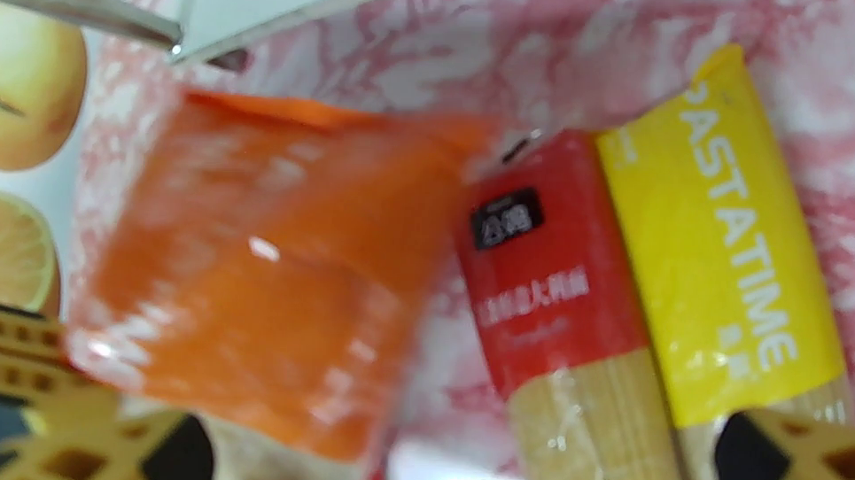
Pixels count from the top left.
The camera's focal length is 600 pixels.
Suppose a sheet of paper hides the photo's left half. Would most of the red pack at <556, 310> be hidden? Return JSON.
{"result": "no"}
If the photo were cut along a vertical line running between the yellow pack at <718, 241> and the red pack at <556, 310>, which piece would hold the red pack at <556, 310>, the right or left one? Return JSON.
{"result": "left"}
